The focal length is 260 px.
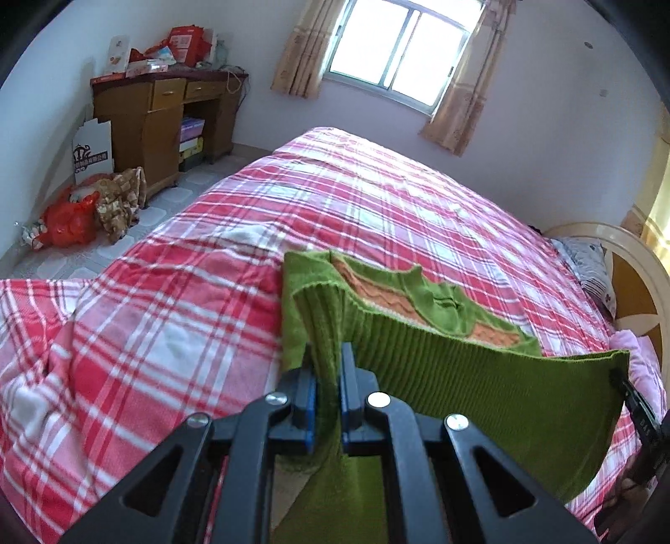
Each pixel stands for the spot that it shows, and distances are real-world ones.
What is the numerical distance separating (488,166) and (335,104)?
4.425 feet

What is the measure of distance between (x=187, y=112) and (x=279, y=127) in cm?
76.7

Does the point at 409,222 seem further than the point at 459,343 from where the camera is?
Yes

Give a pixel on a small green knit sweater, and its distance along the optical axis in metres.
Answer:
(482, 377), 0.151 metres

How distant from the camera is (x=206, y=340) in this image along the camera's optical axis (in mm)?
185

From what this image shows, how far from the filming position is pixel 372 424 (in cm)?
7.0

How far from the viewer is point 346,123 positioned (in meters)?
1.720

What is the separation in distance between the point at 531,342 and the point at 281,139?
2134mm

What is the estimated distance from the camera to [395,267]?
352mm

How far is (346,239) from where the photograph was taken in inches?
13.96

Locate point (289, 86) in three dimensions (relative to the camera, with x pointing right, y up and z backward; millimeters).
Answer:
(-283, 1476, -1475)

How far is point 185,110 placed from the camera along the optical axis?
130.2 centimetres

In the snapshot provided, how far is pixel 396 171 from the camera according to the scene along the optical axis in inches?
31.83

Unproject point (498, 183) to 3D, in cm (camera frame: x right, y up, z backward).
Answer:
(148.6, 87.9, -173.8)

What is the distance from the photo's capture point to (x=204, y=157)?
5.320 ft

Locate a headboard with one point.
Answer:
(641, 293)

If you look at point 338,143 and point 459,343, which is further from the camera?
point 338,143

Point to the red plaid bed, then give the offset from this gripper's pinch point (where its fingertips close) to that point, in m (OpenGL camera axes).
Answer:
(377, 201), offset (0.105, 0.209, -0.378)

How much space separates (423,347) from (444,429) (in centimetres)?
8.8

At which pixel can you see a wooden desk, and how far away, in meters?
[163, 113], 0.907 meters

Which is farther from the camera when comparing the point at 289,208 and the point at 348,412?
the point at 289,208
